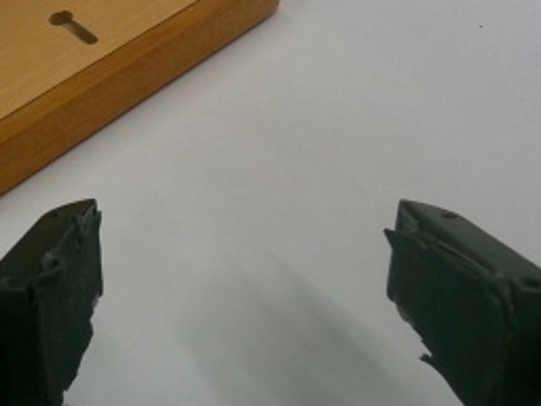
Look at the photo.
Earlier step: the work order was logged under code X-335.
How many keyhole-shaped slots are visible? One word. One
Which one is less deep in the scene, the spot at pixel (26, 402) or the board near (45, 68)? spot at pixel (26, 402)
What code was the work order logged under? X-335
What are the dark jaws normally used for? They are used for gripping and holding objects.
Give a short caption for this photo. Open gripper above a white surface
